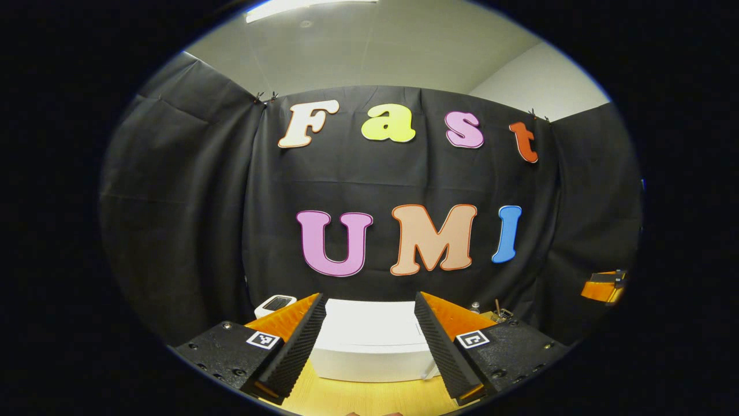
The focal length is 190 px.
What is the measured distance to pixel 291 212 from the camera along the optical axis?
0.709 metres

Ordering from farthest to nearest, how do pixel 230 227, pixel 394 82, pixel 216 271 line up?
pixel 394 82 → pixel 230 227 → pixel 216 271

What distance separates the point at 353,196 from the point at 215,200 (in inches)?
22.26

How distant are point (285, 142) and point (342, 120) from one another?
28.6 centimetres

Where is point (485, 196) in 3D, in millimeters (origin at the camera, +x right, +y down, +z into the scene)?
(469, -67, 635)

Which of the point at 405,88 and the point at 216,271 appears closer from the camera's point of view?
the point at 216,271

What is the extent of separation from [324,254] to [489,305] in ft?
2.709

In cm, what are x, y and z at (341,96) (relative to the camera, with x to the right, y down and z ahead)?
(-13.5, -65.0, 75.2)

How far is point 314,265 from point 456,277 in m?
0.572

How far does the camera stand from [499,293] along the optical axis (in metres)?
0.637

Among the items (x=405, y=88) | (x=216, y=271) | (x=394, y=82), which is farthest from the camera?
(x=394, y=82)

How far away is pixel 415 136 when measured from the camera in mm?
684

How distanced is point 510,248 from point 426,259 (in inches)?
16.50

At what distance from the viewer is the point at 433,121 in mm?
683

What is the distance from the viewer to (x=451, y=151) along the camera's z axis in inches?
25.98

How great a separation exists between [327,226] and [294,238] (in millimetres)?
163

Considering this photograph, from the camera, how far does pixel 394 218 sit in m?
0.645

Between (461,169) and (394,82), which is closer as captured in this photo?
(461,169)

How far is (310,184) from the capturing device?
2.305 feet

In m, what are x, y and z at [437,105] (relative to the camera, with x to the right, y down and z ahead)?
(0.321, -0.561, 0.686)

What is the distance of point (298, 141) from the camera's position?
73.7 centimetres

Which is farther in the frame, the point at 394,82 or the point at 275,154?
the point at 394,82

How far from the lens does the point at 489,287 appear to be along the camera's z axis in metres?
0.640
